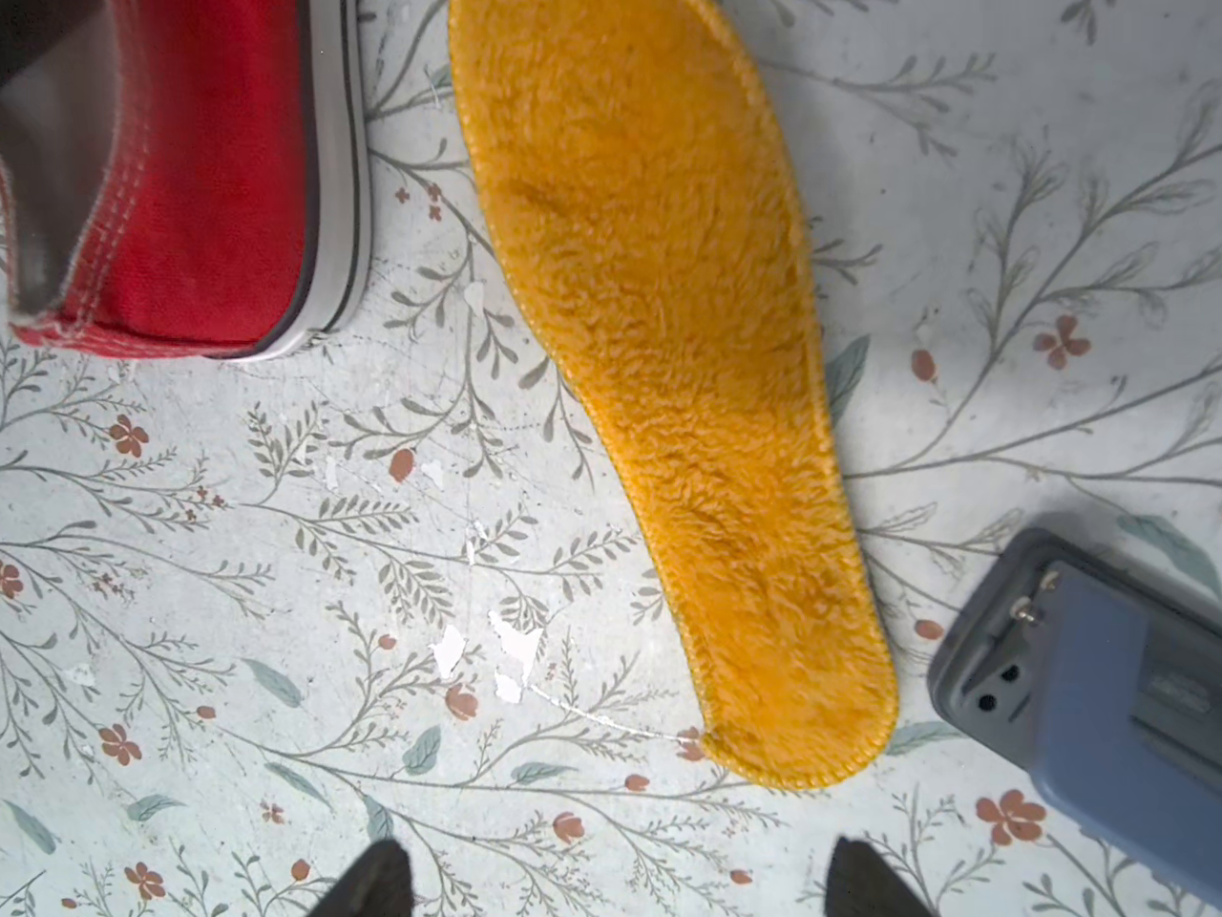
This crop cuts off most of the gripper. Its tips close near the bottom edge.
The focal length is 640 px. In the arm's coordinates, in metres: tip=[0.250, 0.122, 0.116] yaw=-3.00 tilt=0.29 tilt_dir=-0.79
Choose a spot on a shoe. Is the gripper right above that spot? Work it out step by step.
Shoe: at (182, 148)
Spot straight below the gripper: (689, 612)
Gap right in the picture ~ -0.113 m
Gap up in the picture ~ 0.111 m
Picture right, in the arm's axes = (cos(yaw), sin(yaw)) = (cos(-3.00), sin(-3.00)) = (-0.990, -0.141)
Picture up, in the arm's axes = (-sin(yaw), cos(yaw)) = (0.141, -0.990)
Move = gap right * picture right + gap up * picture up = -0.113 * (-0.990, -0.141) + 0.111 * (0.141, -0.990) = (0.128, -0.094) m
Target = tip + move = (0.250, 0.122) + (0.128, -0.094) = (0.378, 0.028) m
Length of the move = sqrt(0.128**2 + (-0.094)**2) = 0.159 m
Lined up (within 0.02 m)? 0.159 >= 0.02, so no
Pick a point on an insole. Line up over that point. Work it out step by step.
Insole: at (681, 378)
Spot straight below the gripper: (689, 612)
Gap right in the picture ~ -0.004 m
Gap up in the picture ~ 0.063 m
Picture right, in the arm's axes = (cos(yaw), sin(yaw)) = (cos(-3.00), sin(-3.00)) = (-0.990, -0.141)
Picture up, in the arm's axes = (-sin(yaw), cos(yaw)) = (0.141, -0.990)
Move = gap right * picture right + gap up * picture up = -0.004 * (-0.990, -0.141) + 0.063 * (0.141, -0.990) = (0.013, -0.062) m
Target = tip + move = (0.250, 0.122) + (0.013, -0.062) = (0.263, 0.060) m
Length of the move = sqrt(0.013**2 + (-0.062)**2) = 0.063 m
Lined up before the move (within 0.02 m)? 0.063 >= 0.02, so no
